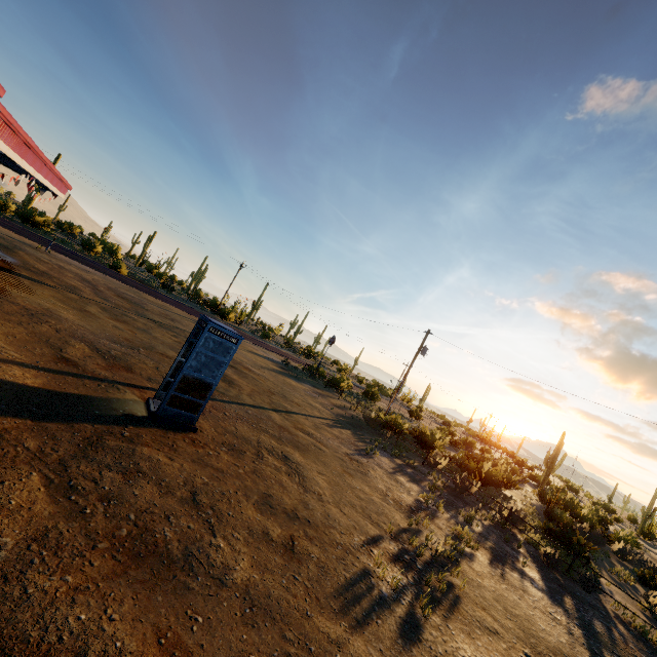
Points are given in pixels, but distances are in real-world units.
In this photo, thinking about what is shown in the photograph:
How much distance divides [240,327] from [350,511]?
134 feet

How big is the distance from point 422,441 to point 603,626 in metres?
15.4

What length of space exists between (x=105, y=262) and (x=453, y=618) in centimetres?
4398

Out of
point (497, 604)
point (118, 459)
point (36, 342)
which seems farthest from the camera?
point (36, 342)

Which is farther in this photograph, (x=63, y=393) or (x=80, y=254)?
(x=80, y=254)

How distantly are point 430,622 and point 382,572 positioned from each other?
3.61ft

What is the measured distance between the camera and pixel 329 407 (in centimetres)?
2212

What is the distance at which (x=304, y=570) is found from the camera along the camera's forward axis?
5.56m

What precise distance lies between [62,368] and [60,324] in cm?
390

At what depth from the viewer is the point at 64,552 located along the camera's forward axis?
12.2 feet

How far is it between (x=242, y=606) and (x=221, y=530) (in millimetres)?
1337

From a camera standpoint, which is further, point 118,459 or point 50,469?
point 118,459

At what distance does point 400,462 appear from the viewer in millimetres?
17328

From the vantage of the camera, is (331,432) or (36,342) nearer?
(36,342)

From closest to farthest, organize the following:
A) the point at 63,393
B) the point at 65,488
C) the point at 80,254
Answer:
the point at 65,488 < the point at 63,393 < the point at 80,254

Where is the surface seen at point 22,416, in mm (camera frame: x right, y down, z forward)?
(-5207, 1491, 5582)

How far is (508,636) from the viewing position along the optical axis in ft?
22.4

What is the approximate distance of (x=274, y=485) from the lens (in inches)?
309

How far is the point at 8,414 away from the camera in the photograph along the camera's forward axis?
544 centimetres

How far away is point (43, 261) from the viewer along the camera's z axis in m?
19.5

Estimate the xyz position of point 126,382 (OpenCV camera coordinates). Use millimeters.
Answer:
(-5680, 1518, 9250)

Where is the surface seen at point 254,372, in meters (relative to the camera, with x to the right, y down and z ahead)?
(-4.53, 2.66, 20.00)

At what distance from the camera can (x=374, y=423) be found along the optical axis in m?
22.4
